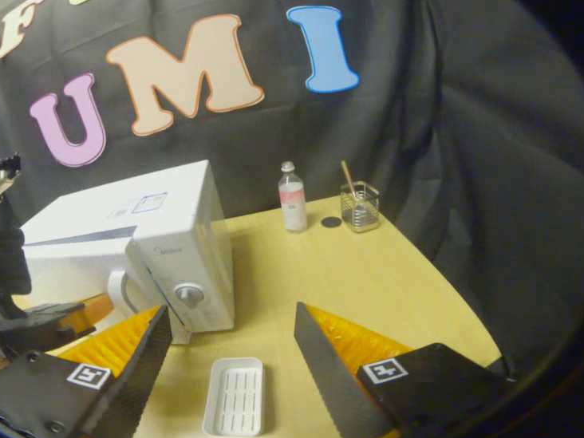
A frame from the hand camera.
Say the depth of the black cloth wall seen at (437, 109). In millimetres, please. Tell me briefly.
Maybe 645 mm.
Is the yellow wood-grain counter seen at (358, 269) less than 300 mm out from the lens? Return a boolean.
false
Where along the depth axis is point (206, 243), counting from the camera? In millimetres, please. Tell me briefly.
It's 307 mm away.
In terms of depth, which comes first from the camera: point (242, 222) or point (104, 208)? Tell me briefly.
Point (104, 208) is nearer.
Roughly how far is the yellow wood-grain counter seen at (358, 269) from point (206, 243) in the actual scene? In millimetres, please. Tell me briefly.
332 mm
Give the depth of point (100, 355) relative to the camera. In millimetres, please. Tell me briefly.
About 69 mm from the camera.
